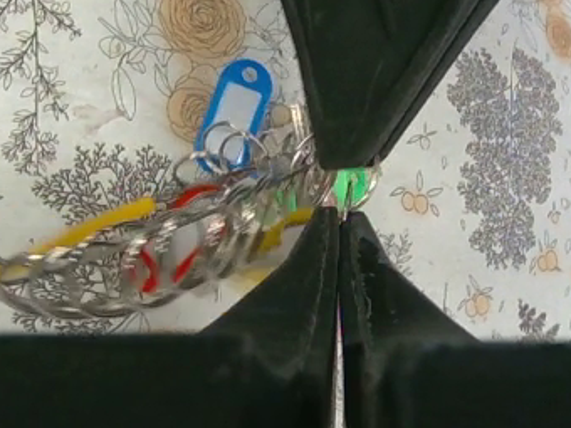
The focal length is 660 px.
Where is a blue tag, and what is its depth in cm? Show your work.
Position in the image: (239, 103)
Endpoints: (211, 102), (263, 121)
Apparent size = √((263 - 211)² + (121 - 102)²) = 55 px
Physical size ≈ 2.3 cm
Distance from the camera = focal length · physical size / apparent size = 660 · 2.3 / 55 = 27.6 cm
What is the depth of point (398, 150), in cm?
32.0
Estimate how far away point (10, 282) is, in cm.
21.6
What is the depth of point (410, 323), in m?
0.084
